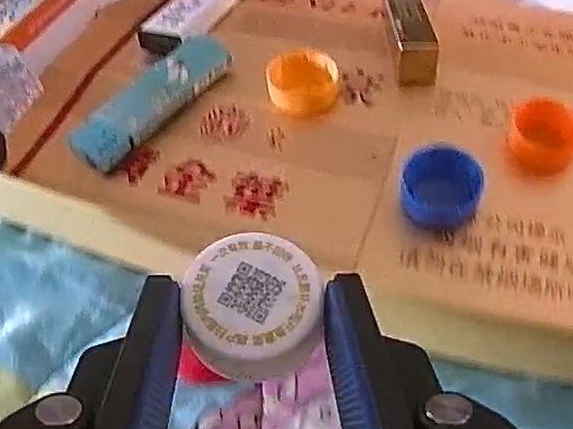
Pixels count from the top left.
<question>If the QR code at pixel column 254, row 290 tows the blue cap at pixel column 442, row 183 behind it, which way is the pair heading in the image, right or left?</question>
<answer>left</answer>
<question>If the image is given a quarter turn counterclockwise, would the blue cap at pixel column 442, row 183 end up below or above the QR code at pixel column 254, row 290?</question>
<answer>above</answer>
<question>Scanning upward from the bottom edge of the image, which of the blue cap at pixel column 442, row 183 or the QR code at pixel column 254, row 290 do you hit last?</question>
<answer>the blue cap</answer>
